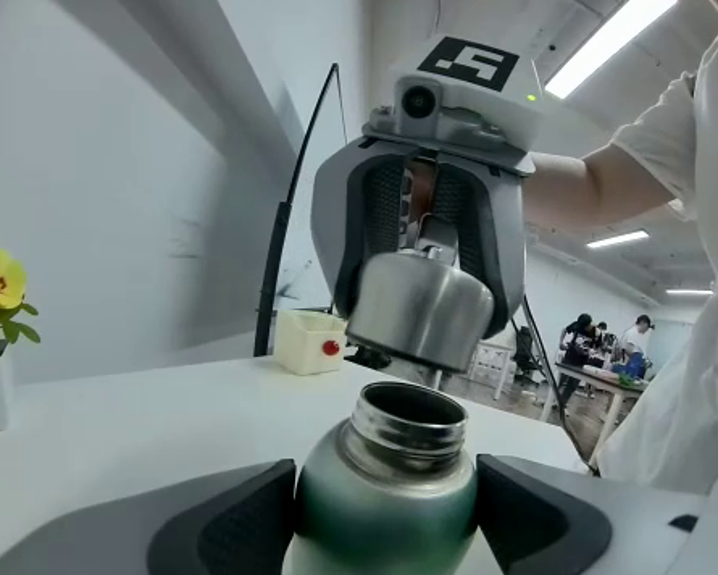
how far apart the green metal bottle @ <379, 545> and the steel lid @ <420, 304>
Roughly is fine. It's about 81mm.
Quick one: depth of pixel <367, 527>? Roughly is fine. 55mm or so.
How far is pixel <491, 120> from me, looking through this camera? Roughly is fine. Looks like 125mm.
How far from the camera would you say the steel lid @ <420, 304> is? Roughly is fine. The steel lid @ <420, 304> sits about 71mm away.
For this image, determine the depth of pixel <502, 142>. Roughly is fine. Around 127mm.
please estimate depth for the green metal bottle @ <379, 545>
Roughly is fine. That's 52mm.
